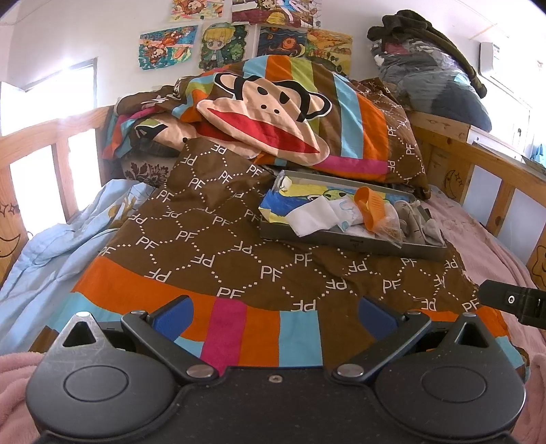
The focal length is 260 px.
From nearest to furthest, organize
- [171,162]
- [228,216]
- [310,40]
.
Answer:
[228,216]
[171,162]
[310,40]

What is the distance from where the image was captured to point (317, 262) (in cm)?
34.3

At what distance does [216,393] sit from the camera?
1.96 inches

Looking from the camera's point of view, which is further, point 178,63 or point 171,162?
point 178,63

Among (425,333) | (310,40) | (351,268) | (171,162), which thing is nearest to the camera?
(425,333)

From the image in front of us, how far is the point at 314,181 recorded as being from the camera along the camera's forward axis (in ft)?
1.839

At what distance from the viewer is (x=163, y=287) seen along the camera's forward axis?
10.42 inches

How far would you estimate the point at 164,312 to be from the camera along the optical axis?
102mm

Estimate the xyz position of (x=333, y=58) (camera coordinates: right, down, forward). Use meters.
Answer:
(0.349, -0.964, 1.249)

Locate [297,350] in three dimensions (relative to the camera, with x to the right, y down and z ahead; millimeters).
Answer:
(24, 123, 223)

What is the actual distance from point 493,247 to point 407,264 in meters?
0.262

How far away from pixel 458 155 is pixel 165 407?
3.154 ft

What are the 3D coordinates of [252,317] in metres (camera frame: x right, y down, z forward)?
(-0.021, 0.099, 0.255)

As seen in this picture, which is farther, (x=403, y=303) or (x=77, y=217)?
(x=77, y=217)

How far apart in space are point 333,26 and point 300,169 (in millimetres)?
1227

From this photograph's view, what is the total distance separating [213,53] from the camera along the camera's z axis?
46.92 inches

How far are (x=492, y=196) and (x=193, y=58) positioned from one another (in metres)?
1.543

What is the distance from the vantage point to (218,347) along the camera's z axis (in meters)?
0.216

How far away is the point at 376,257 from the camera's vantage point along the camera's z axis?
35.2 cm

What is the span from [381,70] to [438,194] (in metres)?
0.851

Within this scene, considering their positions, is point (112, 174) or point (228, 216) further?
point (112, 174)

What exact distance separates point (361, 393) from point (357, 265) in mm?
311

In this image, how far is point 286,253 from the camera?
357 millimetres
